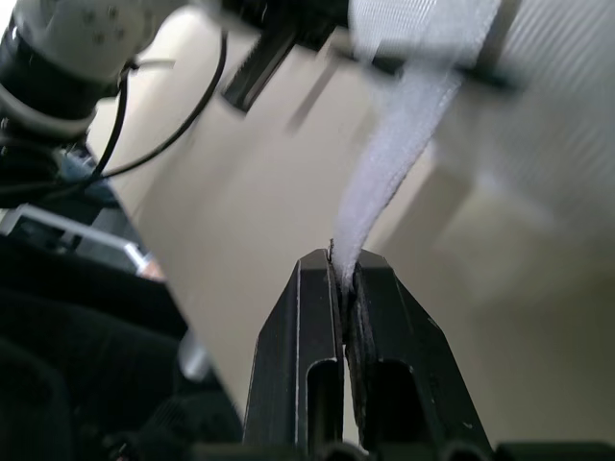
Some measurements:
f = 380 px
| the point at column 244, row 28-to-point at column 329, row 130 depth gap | 0.03 metres |
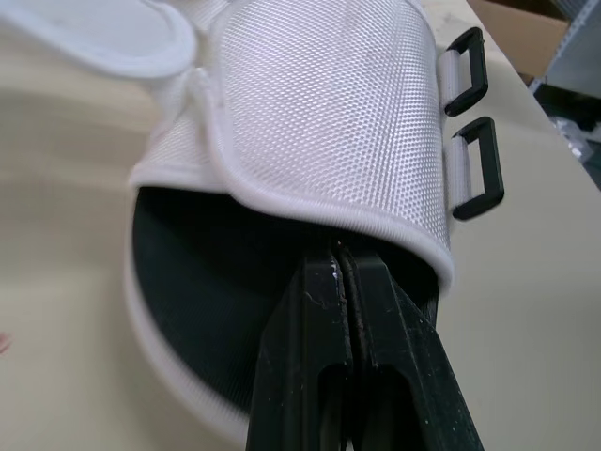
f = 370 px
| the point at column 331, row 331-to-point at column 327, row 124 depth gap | 0.04 metres |
